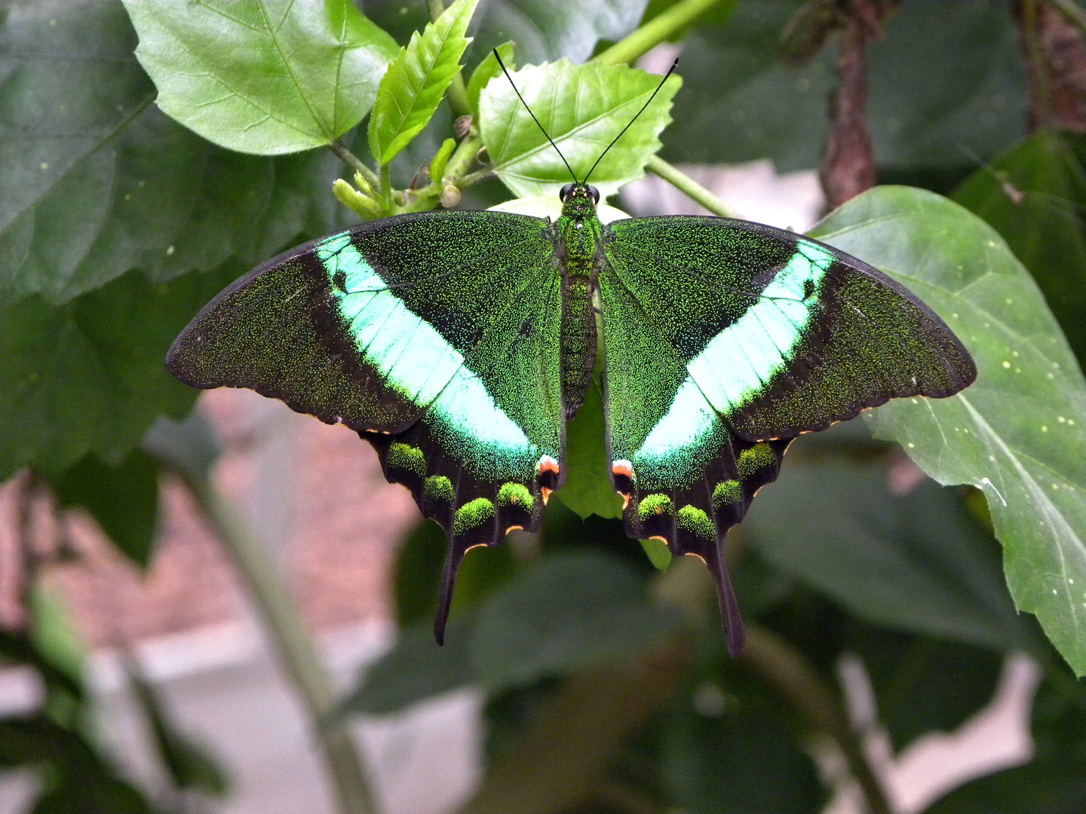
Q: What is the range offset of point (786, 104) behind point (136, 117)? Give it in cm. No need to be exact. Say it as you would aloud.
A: nine centimetres
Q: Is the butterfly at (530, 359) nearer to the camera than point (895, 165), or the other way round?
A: the butterfly at (530, 359)
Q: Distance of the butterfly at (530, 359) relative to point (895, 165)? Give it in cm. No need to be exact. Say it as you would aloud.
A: ten centimetres
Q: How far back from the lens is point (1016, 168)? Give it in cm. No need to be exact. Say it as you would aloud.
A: twenty-one centimetres
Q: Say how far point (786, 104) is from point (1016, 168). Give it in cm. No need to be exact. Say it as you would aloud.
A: five centimetres
